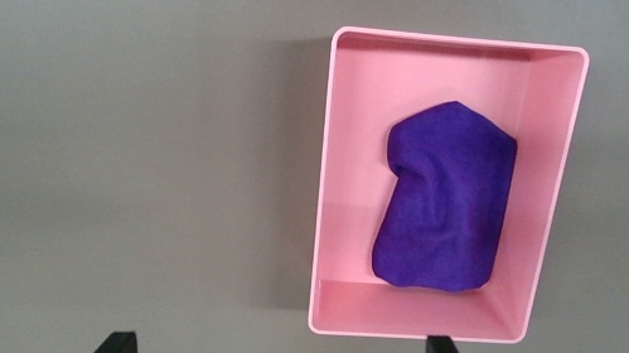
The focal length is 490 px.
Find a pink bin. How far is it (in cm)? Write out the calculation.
Pixel: (342, 179)
Edge pixels: (320, 179), (556, 200)
Size in the image = sqrt((556 - 320)**2 + (200 - 179)**2) = 237 px
True size ~ 25.8 cm
Depth = focal length * true size / size in the image = 490 * 25.8 / 237 = 53.3 cm
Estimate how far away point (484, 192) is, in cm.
57.6
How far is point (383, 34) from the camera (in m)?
0.444
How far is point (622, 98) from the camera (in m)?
0.568
